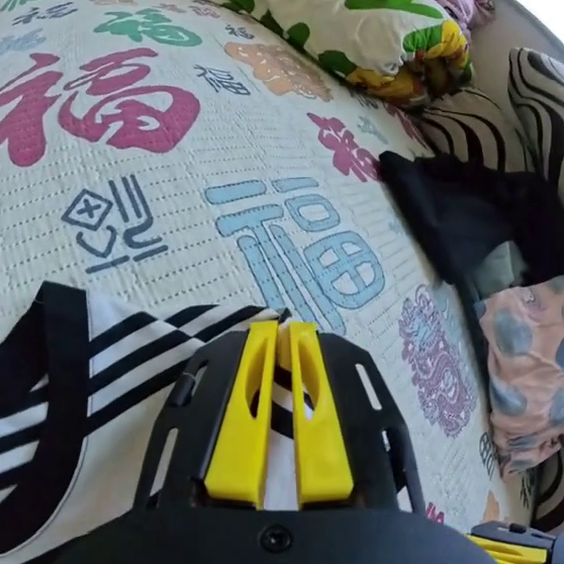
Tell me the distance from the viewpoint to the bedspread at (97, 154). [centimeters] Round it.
17 centimeters.

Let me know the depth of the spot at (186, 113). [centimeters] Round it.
23 centimeters.

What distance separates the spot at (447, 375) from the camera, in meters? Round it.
0.26 meters.

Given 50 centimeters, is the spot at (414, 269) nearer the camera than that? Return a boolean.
True

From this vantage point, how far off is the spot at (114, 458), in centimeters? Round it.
10 centimeters.

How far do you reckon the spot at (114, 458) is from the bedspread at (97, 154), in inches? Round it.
8 inches.

